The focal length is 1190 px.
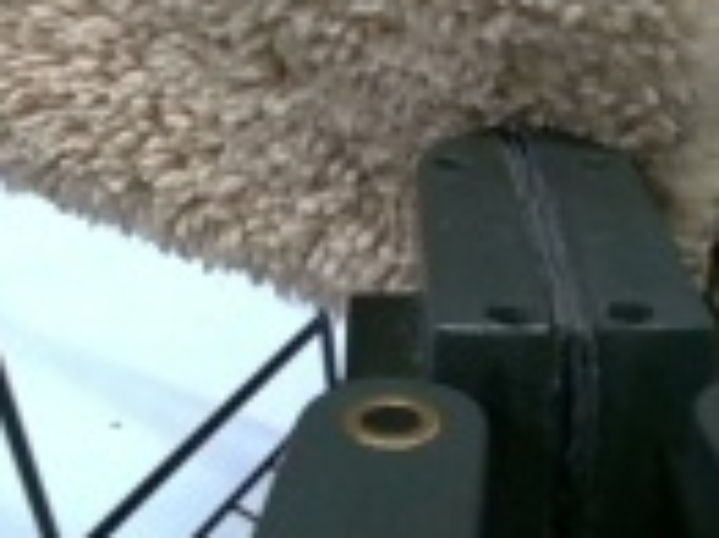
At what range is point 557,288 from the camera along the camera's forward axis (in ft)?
0.274

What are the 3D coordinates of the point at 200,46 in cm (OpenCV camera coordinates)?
(-1.8, -2.5, 13.3)

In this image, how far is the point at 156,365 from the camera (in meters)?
0.434

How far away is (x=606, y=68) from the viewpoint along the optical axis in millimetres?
102

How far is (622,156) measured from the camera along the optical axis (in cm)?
10.4

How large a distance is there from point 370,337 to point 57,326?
381 millimetres

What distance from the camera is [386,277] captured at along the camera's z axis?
0.419 ft

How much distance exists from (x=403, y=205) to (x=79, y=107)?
0.040 metres

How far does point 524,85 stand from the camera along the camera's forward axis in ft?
0.352

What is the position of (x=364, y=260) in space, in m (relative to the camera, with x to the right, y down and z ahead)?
(0.001, -0.001, 0.129)

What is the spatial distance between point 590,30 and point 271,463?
275 mm

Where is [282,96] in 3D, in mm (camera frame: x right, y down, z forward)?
(-9, -20, 133)

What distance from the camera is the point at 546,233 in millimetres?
91

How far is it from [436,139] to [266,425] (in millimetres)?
304

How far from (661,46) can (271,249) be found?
50mm

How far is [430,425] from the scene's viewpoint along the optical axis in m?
0.070

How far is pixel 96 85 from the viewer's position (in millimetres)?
136
